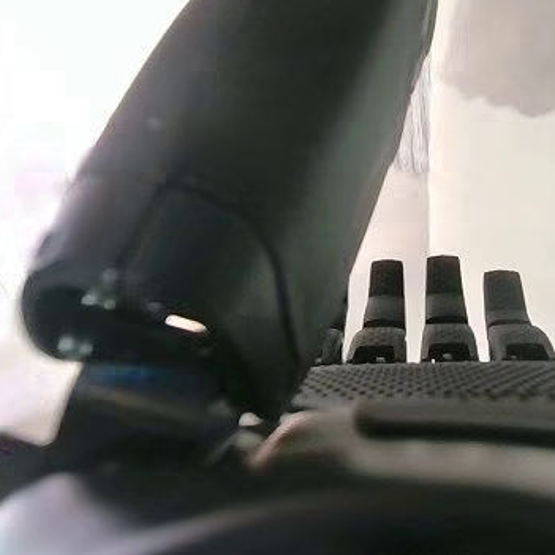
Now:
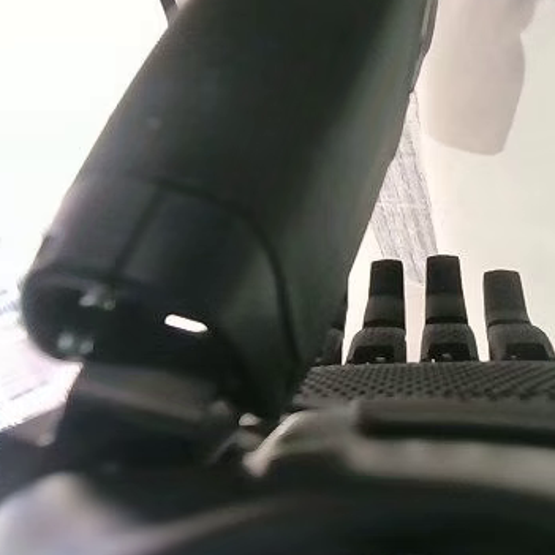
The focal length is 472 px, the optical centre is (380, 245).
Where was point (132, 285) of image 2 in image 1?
on the gripper
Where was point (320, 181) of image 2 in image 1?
on the gripper
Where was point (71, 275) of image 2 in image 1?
on the gripper
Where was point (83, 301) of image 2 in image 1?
on the gripper
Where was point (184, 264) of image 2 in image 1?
on the gripper
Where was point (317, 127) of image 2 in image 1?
on the gripper
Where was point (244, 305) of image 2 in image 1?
on the gripper
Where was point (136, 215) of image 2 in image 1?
on the gripper
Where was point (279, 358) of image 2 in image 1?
on the gripper
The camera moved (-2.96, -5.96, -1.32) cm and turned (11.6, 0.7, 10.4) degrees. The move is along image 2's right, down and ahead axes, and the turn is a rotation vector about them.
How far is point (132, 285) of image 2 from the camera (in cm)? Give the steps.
In image 1: it moves with the camera, so can't triangulate
Depth ~ 4.7 cm
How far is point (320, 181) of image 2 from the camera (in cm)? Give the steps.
In image 1: it moves with the camera, so can't triangulate
Depth ~ 6.0 cm
